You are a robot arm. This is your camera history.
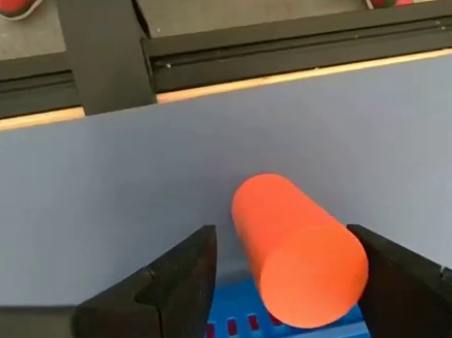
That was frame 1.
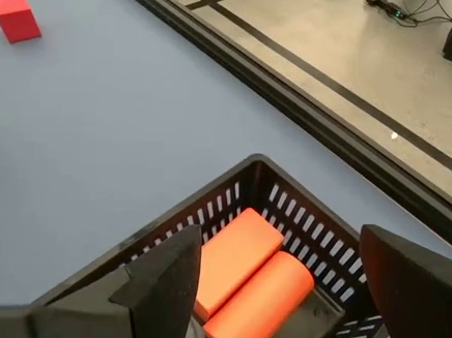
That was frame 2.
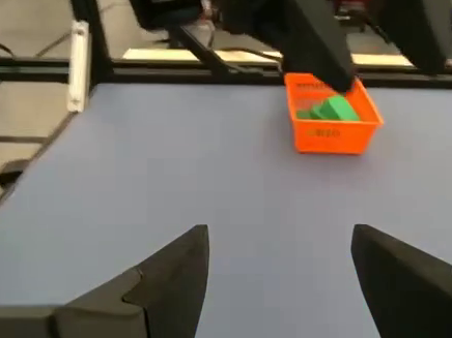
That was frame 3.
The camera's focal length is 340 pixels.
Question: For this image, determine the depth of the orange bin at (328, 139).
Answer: 17.0 inches

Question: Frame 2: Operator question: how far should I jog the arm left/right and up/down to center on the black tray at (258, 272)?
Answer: left 0.2 inches; down 2.3 inches

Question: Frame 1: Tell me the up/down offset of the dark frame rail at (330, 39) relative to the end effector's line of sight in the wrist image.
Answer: up 2.4 inches

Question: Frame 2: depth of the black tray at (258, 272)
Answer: 7.4 inches

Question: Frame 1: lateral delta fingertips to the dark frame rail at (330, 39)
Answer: right 0.9 inches

